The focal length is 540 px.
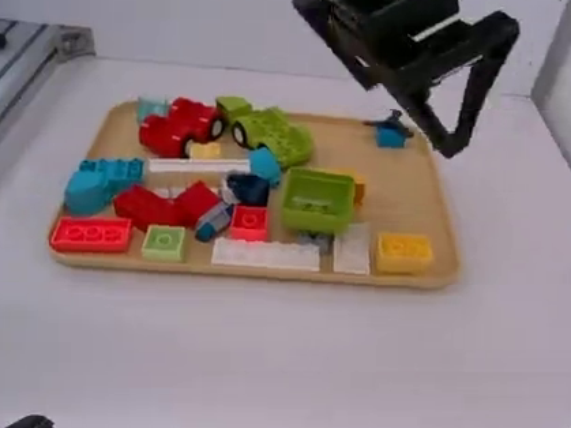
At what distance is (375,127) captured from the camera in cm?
67.2

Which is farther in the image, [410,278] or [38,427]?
[410,278]

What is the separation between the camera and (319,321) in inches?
17.56

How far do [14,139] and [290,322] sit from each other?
38.7 centimetres

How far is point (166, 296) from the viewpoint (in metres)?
0.456

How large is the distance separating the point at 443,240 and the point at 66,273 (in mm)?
354

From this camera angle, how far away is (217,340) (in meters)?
0.426

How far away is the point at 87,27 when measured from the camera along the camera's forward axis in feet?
2.450

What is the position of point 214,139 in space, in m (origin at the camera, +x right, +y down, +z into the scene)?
(-0.081, -0.085, 0.628)

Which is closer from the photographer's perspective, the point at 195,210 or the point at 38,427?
the point at 38,427

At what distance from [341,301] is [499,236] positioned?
0.199 metres

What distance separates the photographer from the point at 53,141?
0.613 m

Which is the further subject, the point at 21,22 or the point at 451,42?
the point at 21,22

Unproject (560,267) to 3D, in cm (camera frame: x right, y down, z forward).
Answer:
(27.4, 5.3, 51.5)

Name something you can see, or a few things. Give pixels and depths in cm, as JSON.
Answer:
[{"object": "wooden tray", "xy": [285, 271], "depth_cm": 47.2}, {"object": "green box-shaped block", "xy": [318, 201], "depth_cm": 52.4}]

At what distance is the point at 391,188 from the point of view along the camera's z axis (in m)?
0.587

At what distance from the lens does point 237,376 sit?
0.402 meters

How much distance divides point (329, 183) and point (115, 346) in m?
0.244
